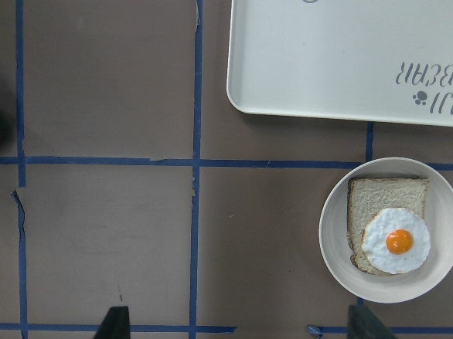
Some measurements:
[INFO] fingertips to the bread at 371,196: 38.4 cm
